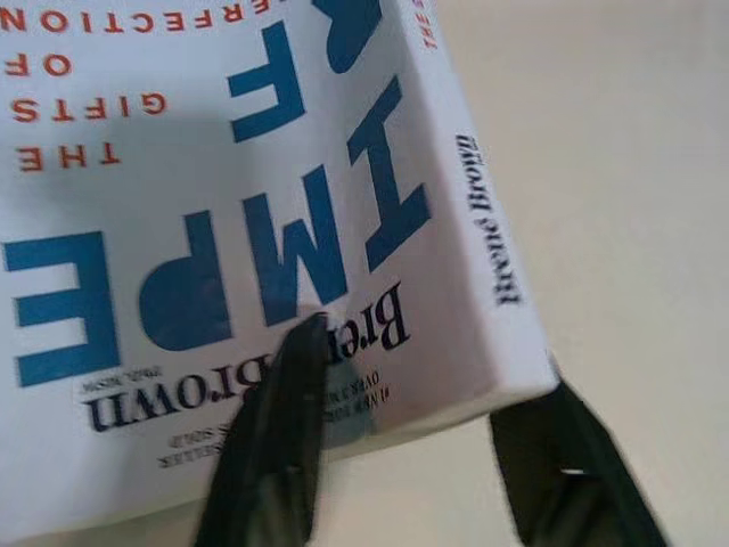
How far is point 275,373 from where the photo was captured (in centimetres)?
8.2

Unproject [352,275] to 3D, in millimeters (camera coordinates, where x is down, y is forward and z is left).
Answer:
(2, 110, 2)

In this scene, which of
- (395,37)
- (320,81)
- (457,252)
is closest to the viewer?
(457,252)

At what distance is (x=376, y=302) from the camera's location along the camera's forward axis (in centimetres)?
9.9

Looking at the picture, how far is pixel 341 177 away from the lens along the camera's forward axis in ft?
0.38

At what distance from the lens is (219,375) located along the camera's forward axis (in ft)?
0.37

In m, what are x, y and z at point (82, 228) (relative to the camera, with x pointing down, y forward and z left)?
(-0.010, 0.115, 0.070)

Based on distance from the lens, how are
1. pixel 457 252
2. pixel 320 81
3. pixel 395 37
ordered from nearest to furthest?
1. pixel 457 252
2. pixel 395 37
3. pixel 320 81

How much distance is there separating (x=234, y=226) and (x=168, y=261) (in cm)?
1.9

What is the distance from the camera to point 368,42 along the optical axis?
108 mm

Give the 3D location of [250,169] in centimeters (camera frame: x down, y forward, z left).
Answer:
(-2.7, 12.6, 3.1)

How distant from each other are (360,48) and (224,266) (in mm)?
63

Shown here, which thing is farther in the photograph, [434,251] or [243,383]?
[243,383]

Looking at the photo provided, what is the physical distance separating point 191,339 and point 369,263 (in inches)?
1.90

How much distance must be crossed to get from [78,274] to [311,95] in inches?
2.96

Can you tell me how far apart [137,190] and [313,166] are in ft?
0.15

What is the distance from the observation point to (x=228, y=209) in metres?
0.12

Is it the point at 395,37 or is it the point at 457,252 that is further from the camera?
the point at 395,37

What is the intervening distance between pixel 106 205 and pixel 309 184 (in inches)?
2.05

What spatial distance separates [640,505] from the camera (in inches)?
2.56

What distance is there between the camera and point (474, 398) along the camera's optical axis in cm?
7.0

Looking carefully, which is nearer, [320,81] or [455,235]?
[455,235]

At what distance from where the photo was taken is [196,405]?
110 millimetres
